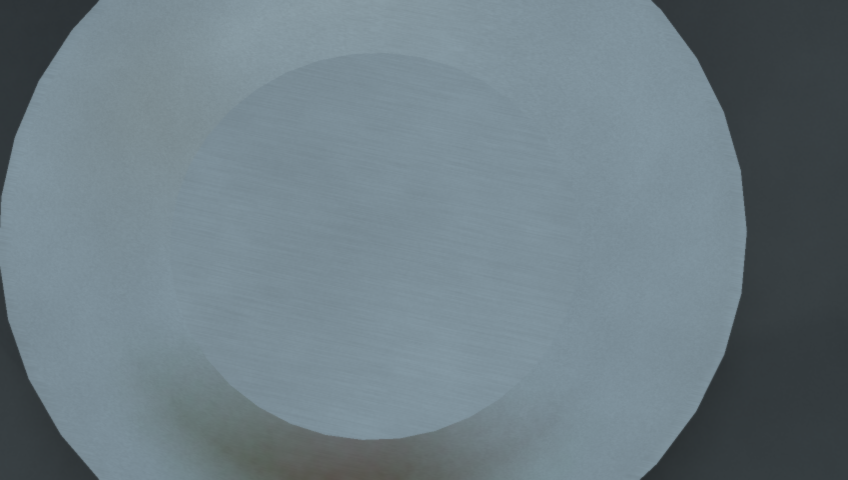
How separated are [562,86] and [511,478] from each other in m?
0.115

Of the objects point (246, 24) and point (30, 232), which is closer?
point (30, 232)

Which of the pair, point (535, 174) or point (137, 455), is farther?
point (535, 174)

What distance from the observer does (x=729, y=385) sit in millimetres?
512

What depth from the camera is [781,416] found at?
1.672 feet

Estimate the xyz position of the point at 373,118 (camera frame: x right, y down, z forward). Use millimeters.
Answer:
(-14, -35, 534)

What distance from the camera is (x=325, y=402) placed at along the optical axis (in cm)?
50.7

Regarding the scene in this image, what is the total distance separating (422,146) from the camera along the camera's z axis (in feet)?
1.743

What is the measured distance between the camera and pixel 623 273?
514mm

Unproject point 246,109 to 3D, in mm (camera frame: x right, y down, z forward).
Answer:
(-51, -37, 535)

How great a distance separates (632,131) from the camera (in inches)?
20.58

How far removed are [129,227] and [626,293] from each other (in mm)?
138

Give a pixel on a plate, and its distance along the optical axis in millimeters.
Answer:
(372, 239), 522 millimeters

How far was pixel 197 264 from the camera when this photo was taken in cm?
52.0

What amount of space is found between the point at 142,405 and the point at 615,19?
16.9 cm

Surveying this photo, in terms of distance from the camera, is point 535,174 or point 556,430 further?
point 535,174

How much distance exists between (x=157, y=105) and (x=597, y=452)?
158mm

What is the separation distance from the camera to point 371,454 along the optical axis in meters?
0.500
